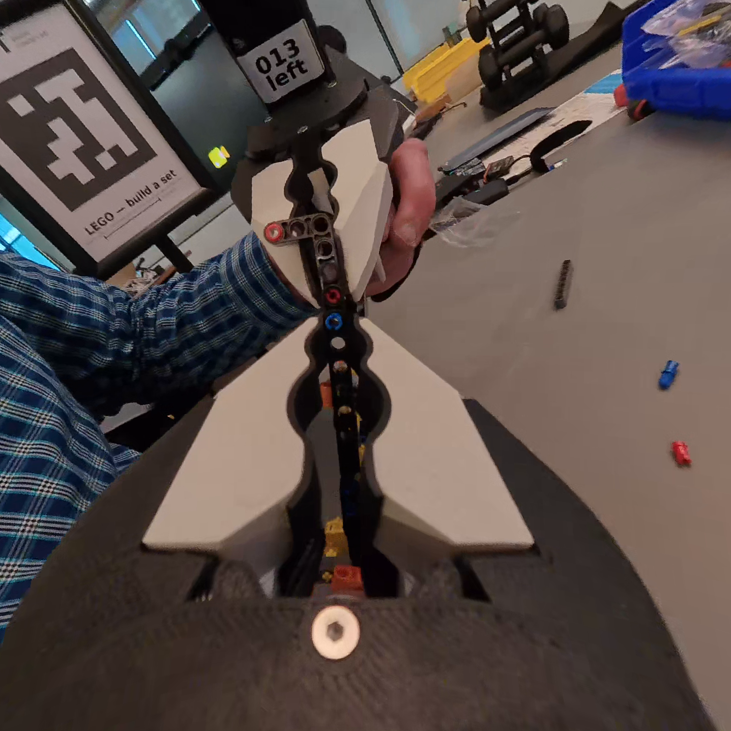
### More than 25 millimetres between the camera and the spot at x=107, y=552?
Yep.

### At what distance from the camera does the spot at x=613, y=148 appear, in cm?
Roughly 47.0 centimetres.

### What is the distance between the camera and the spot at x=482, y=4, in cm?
Roughly 91.0 centimetres.

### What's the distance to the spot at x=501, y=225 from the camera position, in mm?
Roughly 479 millimetres.

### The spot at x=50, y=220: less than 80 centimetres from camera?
Yep.

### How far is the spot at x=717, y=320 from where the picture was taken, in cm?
Roughly 24.0 centimetres.

